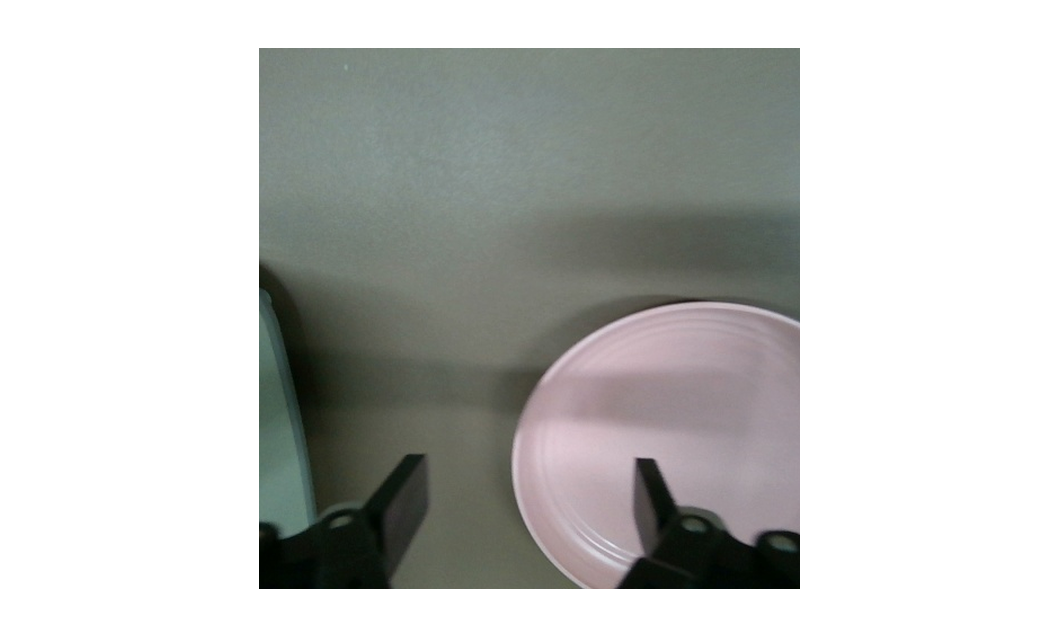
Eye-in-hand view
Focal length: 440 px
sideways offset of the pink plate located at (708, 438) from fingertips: Right: 0.097 metres
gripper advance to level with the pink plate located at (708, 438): 0.088 metres
